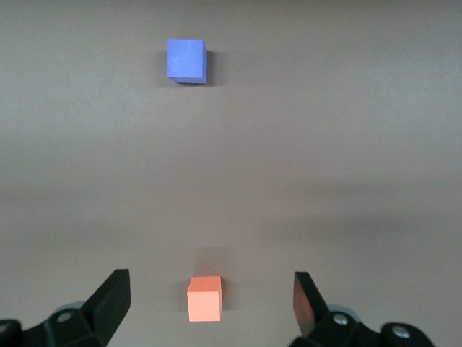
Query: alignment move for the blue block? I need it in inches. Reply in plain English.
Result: You point straight at the blue block after moving 2.4 in left and 8.7 in up.
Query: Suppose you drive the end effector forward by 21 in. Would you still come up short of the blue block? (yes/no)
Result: no
